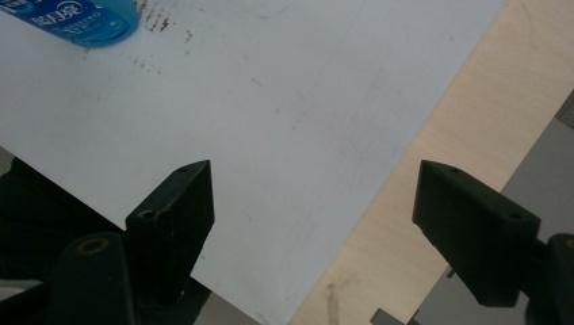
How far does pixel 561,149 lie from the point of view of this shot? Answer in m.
Around 0.884 m.
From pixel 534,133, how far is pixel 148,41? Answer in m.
Around 0.451 m.
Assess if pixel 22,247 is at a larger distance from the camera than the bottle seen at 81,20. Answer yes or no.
Yes.
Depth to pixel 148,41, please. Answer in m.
Around 0.347 m.
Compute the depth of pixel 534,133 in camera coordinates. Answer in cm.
Around 32.0 cm.
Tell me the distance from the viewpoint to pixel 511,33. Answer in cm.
Around 31.9 cm.
